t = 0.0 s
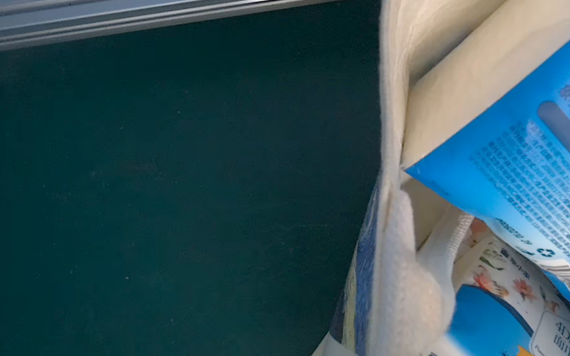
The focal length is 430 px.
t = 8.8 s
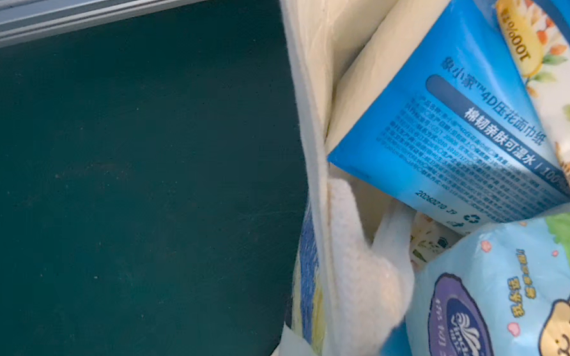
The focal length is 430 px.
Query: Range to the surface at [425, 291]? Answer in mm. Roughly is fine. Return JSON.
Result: {"value_mm": 160}
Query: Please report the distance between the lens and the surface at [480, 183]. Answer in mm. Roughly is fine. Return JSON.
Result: {"value_mm": 148}
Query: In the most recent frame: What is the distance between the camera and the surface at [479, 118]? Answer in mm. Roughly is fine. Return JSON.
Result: {"value_mm": 136}
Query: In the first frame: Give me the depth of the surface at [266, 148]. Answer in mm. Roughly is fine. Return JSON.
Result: {"value_mm": 398}
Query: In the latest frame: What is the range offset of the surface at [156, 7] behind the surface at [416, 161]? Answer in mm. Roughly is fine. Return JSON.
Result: {"value_mm": 246}
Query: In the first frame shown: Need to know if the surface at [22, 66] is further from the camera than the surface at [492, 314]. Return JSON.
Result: {"value": true}
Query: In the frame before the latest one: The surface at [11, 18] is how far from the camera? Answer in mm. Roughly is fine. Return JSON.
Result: {"value_mm": 405}
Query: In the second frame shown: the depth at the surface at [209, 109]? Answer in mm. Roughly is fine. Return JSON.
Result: {"value_mm": 407}
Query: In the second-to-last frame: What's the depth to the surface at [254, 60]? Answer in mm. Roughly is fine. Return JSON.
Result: {"value_mm": 406}
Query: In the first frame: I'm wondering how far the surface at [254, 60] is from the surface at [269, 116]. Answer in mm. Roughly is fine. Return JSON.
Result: {"value_mm": 52}
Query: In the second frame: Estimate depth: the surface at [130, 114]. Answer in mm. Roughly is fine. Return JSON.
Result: {"value_mm": 425}
